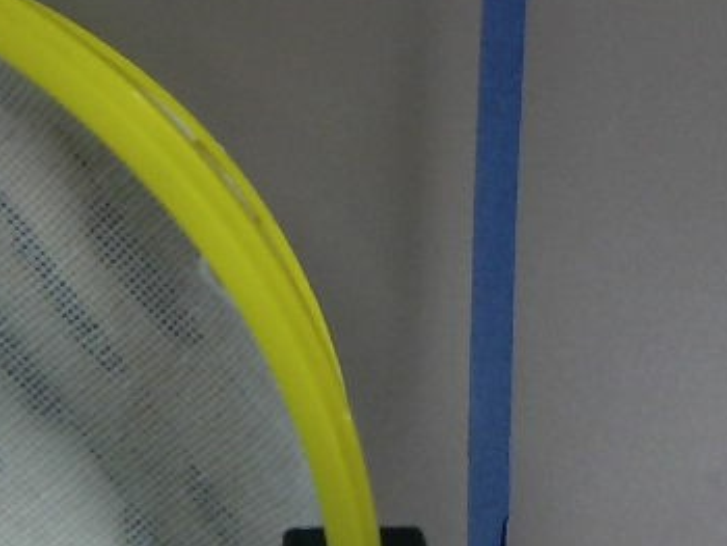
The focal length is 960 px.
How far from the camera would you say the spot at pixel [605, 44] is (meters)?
0.219 meters
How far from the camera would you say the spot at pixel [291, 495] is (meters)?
0.177 meters
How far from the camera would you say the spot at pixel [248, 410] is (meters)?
0.176 meters
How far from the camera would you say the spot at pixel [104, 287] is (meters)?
0.171 meters
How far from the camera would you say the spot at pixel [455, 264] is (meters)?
0.222 meters
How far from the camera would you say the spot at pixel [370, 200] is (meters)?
0.217 meters
